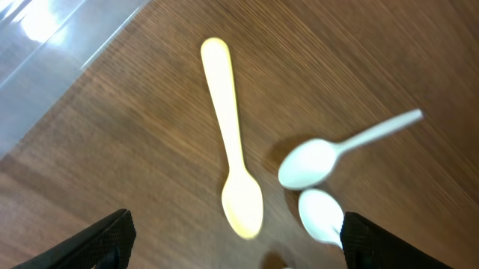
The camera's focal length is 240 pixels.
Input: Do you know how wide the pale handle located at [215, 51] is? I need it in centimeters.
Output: 1.7 centimetres
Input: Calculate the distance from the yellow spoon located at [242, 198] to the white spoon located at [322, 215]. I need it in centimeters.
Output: 7.4 centimetres
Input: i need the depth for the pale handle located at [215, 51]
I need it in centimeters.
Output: 18.7 centimetres
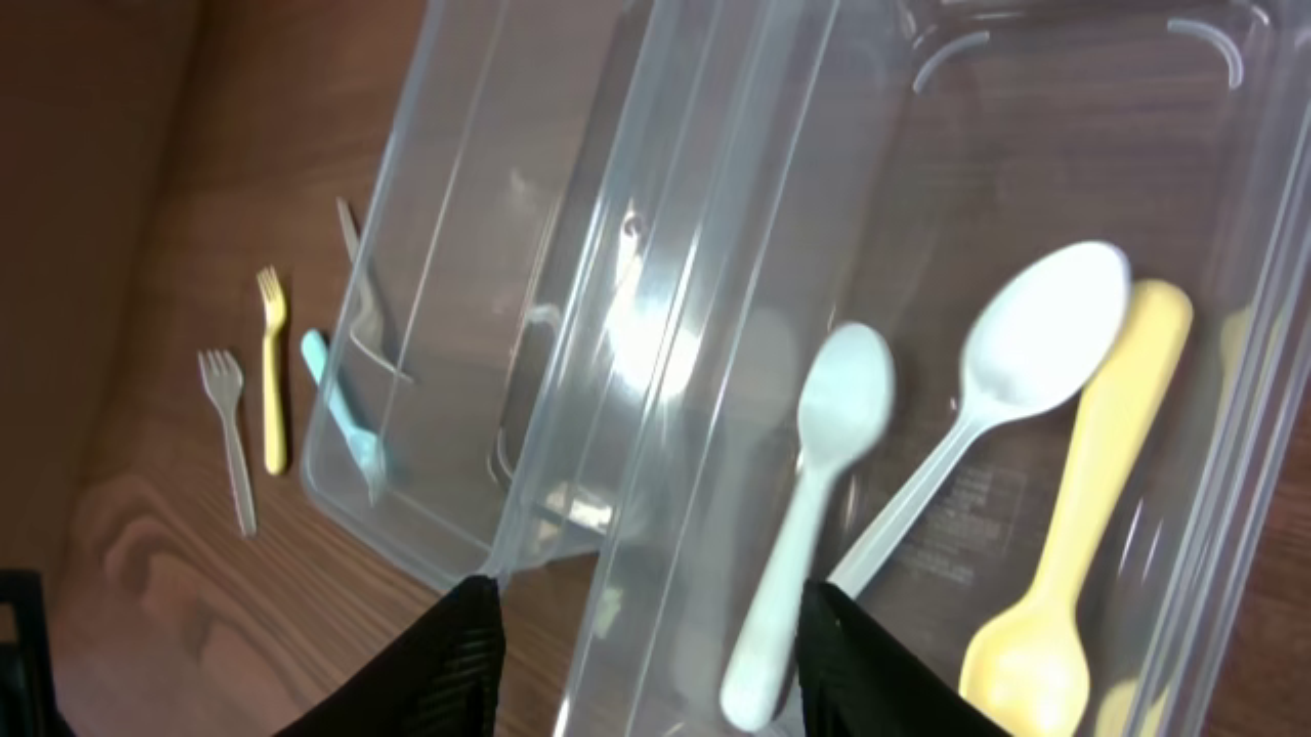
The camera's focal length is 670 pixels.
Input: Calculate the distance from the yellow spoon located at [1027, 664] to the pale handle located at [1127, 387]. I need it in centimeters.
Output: 8.9 centimetres
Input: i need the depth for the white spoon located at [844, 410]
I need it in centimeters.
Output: 25.1 centimetres
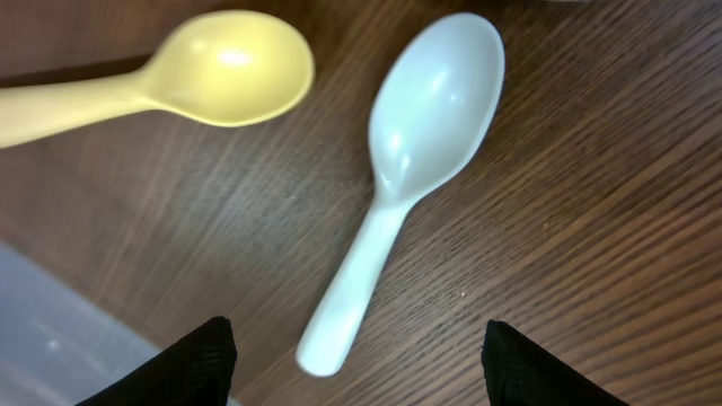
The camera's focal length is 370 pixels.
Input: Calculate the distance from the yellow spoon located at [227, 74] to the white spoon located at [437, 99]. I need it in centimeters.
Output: 6.3 centimetres
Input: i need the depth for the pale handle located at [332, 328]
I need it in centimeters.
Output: 15.3 centimetres
